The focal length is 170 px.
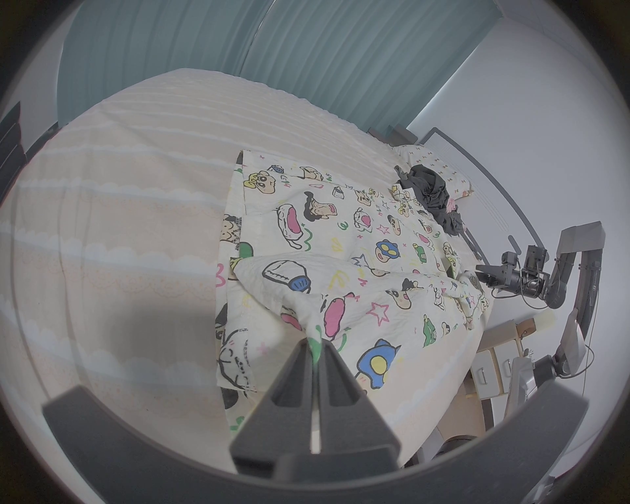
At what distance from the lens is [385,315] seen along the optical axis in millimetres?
152

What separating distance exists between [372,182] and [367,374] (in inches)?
16.80

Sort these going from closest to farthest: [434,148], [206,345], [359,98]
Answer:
[206,345], [359,98], [434,148]

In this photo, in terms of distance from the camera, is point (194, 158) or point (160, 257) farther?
point (194, 158)

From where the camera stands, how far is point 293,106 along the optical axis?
0.569 meters

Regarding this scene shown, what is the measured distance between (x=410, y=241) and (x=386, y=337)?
0.241m

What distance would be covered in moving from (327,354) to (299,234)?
128mm

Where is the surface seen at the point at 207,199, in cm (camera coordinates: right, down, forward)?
(-10.7, -5.3, 15.1)

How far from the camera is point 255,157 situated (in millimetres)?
219

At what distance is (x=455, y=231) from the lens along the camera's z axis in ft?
1.897

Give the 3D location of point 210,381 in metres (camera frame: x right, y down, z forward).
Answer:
(-0.063, 0.080, 0.078)

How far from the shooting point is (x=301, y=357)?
70 mm

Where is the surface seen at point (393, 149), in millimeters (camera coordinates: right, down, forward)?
(686, -876, 1234)

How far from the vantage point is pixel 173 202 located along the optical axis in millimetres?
130

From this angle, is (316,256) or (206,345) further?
(316,256)

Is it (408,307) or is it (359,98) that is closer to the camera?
(408,307)

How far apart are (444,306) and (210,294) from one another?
1.025 feet

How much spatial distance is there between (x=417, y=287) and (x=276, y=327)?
193mm

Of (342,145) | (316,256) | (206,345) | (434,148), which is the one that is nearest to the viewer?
(206,345)

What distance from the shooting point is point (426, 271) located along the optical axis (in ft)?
0.914

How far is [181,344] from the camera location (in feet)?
0.270

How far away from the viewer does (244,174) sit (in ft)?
0.635

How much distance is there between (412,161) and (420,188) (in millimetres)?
770
